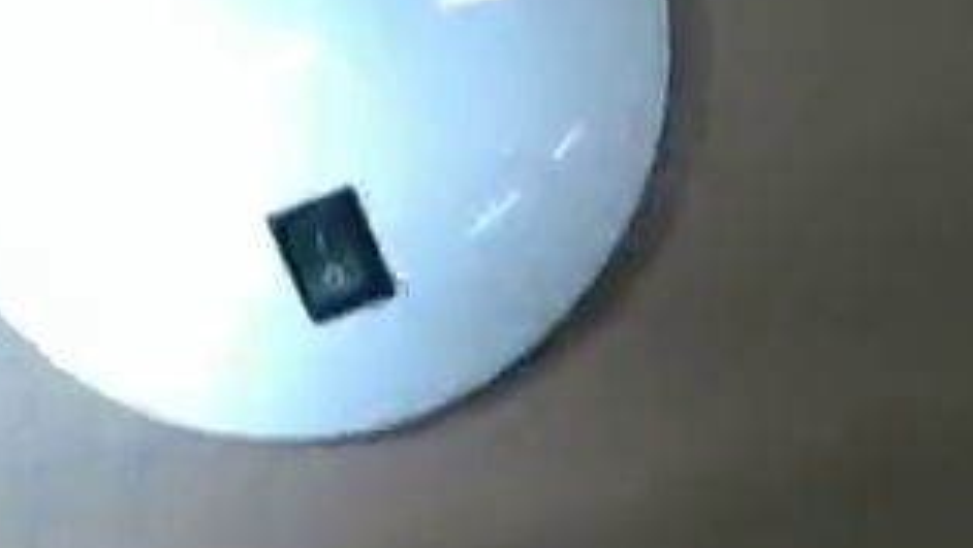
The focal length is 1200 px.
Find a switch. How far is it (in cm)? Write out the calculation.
Pixel: (330, 255)
Endpoints: (307, 199), (355, 309)
Apparent span = √((355 - 307)² + (309 - 199)²) = 120 px
True span ≈ 2.0 cm
Distance from the camera = focal length × true span / apparent span = 1200 × 2.0 / 120 = 20.0 cm
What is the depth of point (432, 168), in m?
0.201
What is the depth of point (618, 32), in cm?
20.5
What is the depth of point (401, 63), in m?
0.200
